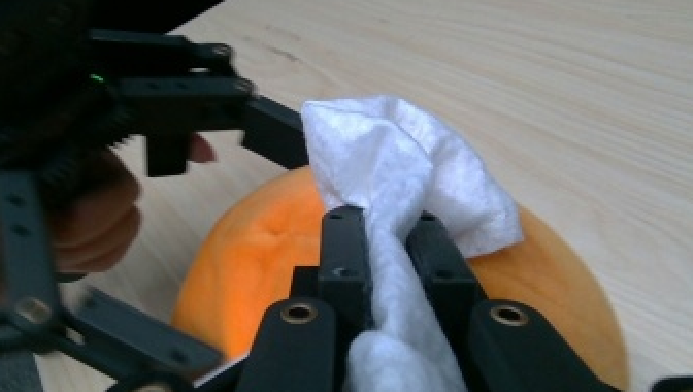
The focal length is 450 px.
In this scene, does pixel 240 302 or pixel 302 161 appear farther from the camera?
pixel 302 161

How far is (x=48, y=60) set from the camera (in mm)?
142

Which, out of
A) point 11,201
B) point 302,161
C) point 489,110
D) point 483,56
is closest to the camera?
point 11,201

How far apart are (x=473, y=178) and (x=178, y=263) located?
0.189m

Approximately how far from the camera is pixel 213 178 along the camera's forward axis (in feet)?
0.989

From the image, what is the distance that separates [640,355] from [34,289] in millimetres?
199

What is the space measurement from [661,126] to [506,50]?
11.7 cm

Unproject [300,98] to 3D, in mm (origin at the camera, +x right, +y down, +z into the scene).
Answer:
(-36, -74, 342)

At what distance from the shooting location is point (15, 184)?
0.123m

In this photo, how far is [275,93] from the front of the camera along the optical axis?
0.354 meters

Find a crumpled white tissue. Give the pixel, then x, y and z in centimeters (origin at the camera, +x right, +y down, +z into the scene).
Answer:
(401, 168), at (1.3, -0.7, 11.1)

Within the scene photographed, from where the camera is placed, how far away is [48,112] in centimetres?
13.8

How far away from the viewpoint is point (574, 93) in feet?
0.901

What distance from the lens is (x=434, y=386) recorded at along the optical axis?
6.3 centimetres

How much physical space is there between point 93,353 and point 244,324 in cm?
4.9

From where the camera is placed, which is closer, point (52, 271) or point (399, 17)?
point (52, 271)

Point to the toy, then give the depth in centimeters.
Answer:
[256,260], 10.6 centimeters

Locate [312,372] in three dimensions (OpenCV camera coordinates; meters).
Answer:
(-0.004, 0.023, 0.057)

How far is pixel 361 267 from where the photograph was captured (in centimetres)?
7.9
